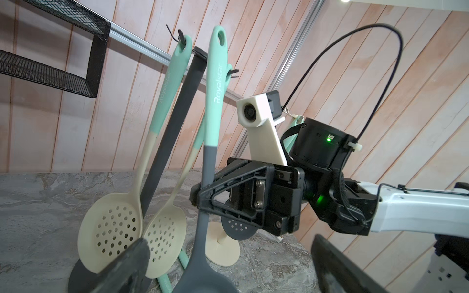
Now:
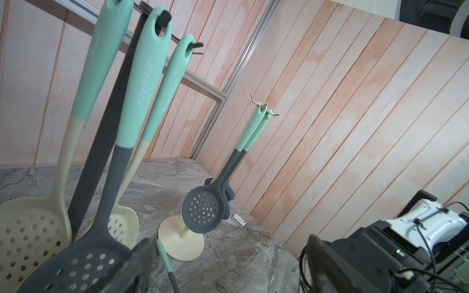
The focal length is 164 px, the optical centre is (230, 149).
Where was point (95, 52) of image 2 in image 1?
[166, 86]
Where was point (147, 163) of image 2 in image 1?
[191, 173]
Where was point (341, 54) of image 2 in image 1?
[393, 58]
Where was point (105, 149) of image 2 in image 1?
[166, 156]
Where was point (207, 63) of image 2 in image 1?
[245, 80]
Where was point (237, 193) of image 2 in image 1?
hidden
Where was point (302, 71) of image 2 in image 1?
[344, 80]
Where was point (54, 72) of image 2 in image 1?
[129, 99]
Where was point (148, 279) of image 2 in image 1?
on the gripper
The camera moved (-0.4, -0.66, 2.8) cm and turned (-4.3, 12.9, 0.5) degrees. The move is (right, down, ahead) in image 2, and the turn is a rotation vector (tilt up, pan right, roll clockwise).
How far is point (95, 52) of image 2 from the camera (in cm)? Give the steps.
In image 1: (166, 86)
Lens distortion: small, but non-square pixels can throw off triangulation
Depth by eye ~ 12.8 cm
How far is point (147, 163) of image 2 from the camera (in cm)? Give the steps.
In image 1: (191, 173)
Lens distortion: small
With the camera's turn undone = (191, 173) rotated by (4.3, -12.9, -0.5) degrees = (150, 163)
Disparity in x = 150 - 147 = 3 px, too small to triangulate
Depth by eye ~ 66.4 cm
